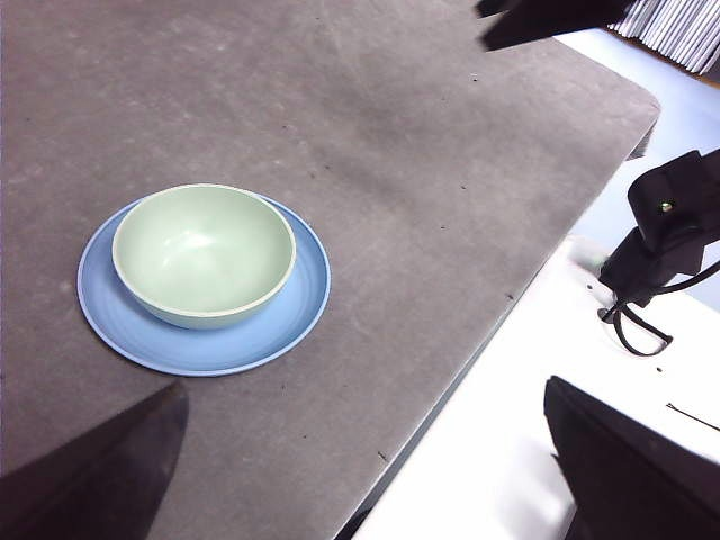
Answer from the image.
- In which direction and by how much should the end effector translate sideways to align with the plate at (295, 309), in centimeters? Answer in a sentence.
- Laterally, the plate at (295, 309) lies away from the gripper tips by 6.5 centimeters left.
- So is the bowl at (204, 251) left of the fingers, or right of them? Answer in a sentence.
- In the photo, the bowl at (204, 251) is found to the left of the gripper.
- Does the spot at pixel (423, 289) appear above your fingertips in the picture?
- Yes.
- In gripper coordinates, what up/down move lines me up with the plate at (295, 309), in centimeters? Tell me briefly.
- It's 11.6 centimeters down.
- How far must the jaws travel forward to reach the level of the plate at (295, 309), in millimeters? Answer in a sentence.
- The gripper's remaining advance to be level with the plate at (295, 309) is 298 millimeters.
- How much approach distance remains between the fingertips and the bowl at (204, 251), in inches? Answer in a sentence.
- Along where the gripper points, the separation between its tips and the bowl at (204, 251) is 13.2 inches.
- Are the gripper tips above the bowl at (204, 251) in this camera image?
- No.
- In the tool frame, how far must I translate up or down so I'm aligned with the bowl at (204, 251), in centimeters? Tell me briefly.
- The gripper should go 7.5 centimeters down.
